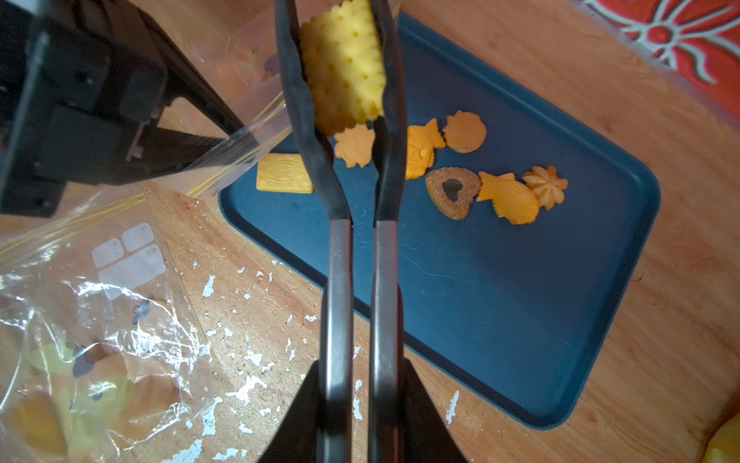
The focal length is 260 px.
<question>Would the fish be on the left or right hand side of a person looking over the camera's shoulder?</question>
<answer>right</answer>
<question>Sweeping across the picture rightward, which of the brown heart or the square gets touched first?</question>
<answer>the square</answer>
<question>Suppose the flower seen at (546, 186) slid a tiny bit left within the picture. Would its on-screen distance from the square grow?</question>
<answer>no</answer>
